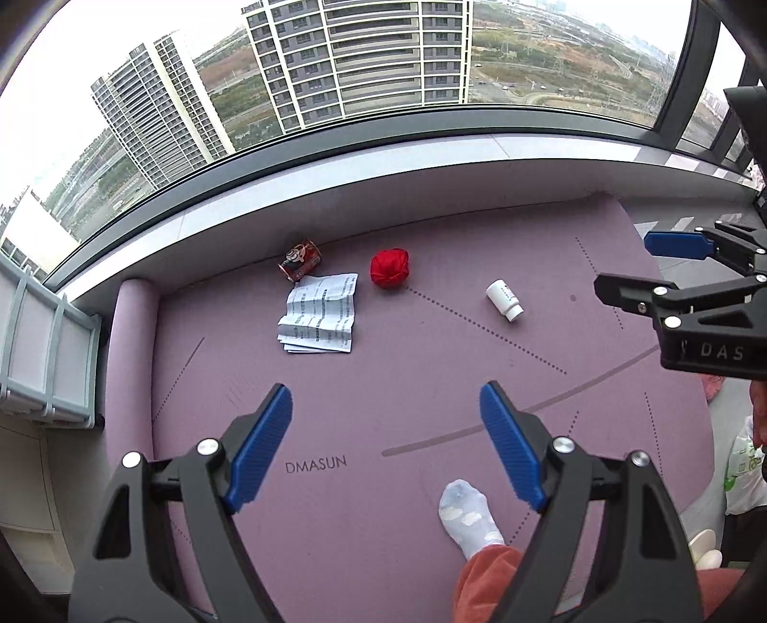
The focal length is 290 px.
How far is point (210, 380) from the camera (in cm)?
58.0
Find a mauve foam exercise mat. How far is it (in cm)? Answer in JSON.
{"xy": [365, 384], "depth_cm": 55.7}
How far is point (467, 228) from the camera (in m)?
0.688
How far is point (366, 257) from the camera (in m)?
0.673
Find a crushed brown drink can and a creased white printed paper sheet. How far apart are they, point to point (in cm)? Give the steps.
Crushed brown drink can: pixel (300, 259), depth ≈ 62.1 cm
Creased white printed paper sheet: pixel (320, 314), depth ≈ 61.9 cm
Difference in the image plane ≈ 13.1 cm
Depth difference = 62.1 - 61.9 = 0.2 cm
Distance = √(difference in the image plane² + depth difference²) = √(13.1² + 0.2²) = 13.1 cm
